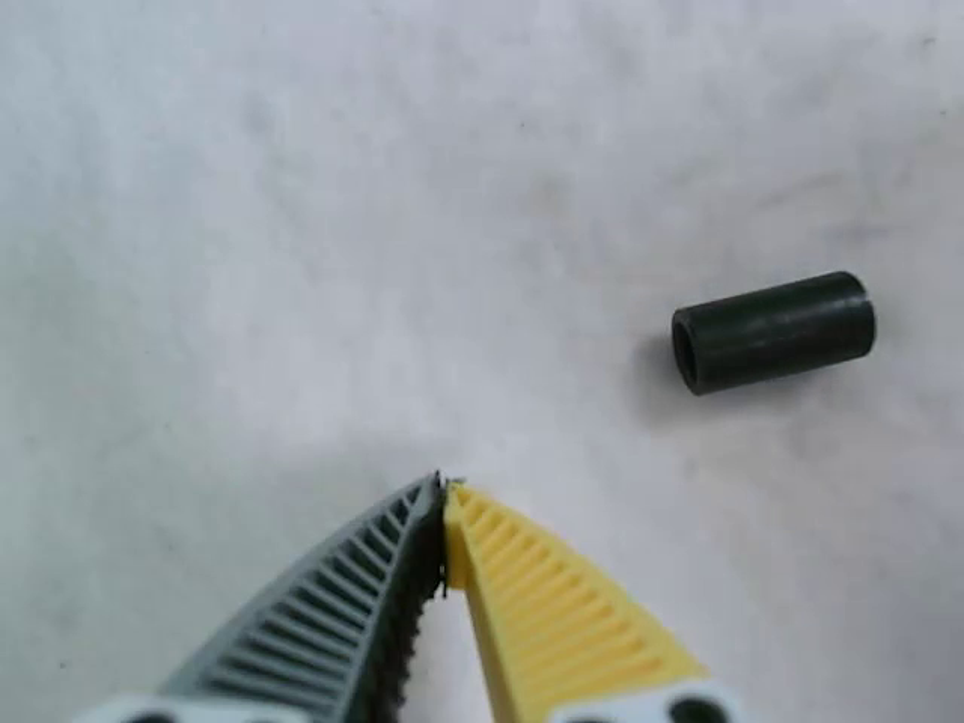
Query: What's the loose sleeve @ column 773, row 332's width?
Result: 0.7 inches
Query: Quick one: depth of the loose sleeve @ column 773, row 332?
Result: 5.1 inches
